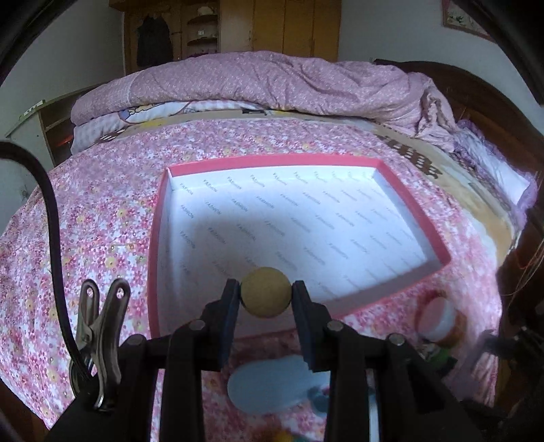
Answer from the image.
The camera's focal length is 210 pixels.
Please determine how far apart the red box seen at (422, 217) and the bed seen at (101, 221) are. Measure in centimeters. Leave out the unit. 37.8
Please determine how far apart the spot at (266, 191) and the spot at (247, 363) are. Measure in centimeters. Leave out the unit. 17.3
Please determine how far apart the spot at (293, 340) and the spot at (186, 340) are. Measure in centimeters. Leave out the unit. 9.7
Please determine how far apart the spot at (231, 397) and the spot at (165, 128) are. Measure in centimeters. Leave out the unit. 49.6
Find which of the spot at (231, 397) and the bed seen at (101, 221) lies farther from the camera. bed seen at (101, 221)
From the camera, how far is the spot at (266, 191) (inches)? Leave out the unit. 9.0
